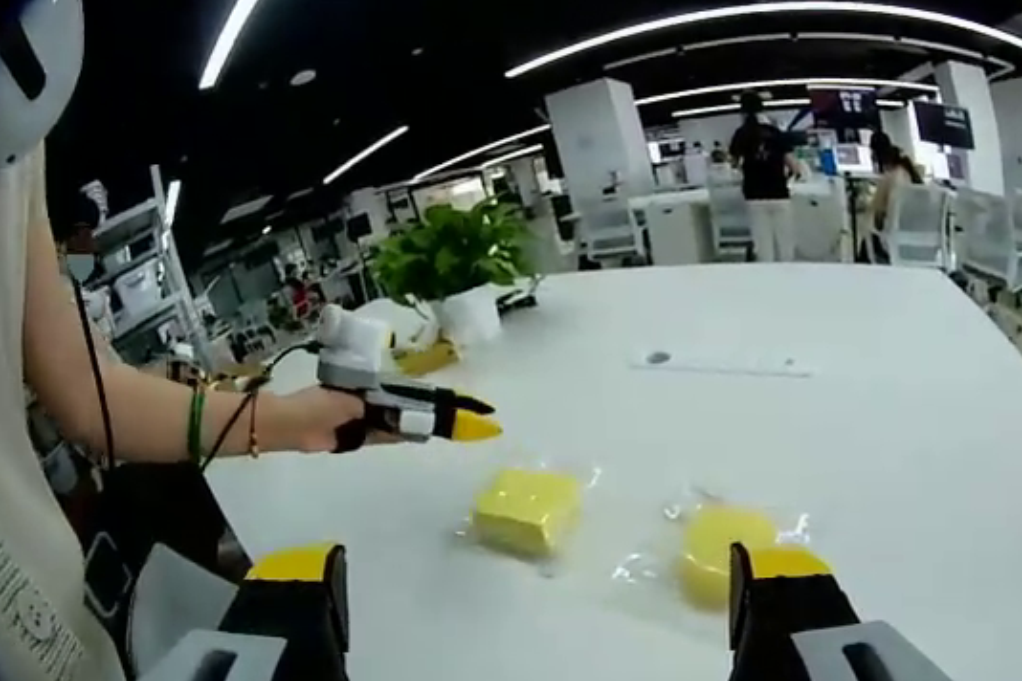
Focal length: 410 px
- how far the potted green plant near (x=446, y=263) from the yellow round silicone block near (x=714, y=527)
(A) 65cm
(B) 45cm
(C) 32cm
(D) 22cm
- (A) 65cm
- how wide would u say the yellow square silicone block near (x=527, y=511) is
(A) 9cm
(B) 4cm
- (A) 9cm
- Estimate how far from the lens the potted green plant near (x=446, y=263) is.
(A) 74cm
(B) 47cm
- (A) 74cm
